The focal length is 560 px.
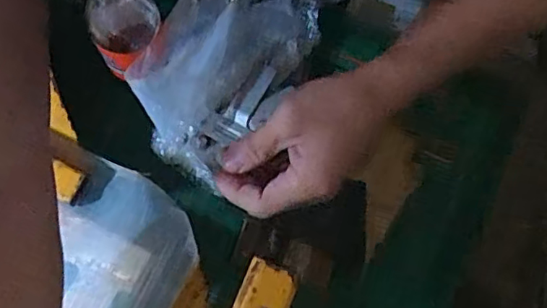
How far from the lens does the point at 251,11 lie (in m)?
0.576

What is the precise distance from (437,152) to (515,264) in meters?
1.091

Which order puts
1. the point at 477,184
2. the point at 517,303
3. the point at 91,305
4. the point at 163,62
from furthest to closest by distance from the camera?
the point at 517,303, the point at 477,184, the point at 163,62, the point at 91,305

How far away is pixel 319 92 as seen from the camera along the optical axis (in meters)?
0.362

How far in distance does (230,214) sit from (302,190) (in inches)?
8.34

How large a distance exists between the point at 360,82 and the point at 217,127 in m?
0.213

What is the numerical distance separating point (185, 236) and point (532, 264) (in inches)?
48.82

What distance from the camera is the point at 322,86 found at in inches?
14.29

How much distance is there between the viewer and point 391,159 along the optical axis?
1.892 feet

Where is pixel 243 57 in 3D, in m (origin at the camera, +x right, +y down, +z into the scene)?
(-0.031, -0.099, 0.576)

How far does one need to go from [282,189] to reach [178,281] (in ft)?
0.558

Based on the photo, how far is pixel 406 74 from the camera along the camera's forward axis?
38.1 cm

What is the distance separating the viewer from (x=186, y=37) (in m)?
0.541

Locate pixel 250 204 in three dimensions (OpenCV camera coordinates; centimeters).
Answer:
(-1.6, 3.4, 37.8)

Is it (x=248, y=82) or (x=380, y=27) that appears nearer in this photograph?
(x=248, y=82)

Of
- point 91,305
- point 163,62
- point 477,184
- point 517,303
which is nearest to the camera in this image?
point 91,305

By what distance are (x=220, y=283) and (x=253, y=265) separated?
0.206 m

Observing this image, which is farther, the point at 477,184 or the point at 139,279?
the point at 477,184

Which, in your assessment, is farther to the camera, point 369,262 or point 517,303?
point 517,303

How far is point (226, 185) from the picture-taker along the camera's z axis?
1.268ft

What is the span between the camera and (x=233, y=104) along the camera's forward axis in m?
0.549

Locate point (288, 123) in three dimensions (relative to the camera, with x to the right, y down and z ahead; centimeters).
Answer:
(1.0, -1.9, 36.6)

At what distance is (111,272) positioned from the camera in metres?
0.482
